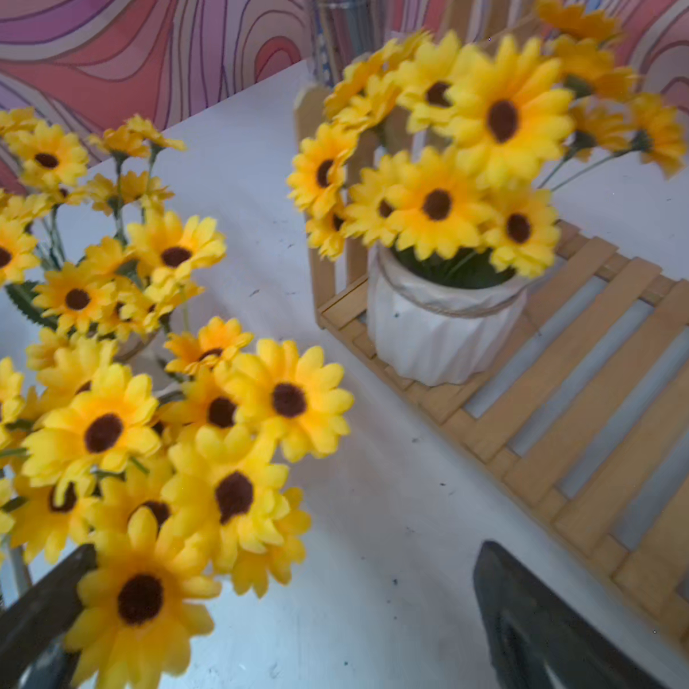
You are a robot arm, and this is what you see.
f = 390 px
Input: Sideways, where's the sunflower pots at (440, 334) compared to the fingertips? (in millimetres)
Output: right by 81
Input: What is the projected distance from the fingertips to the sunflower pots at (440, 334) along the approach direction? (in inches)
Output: 5.2
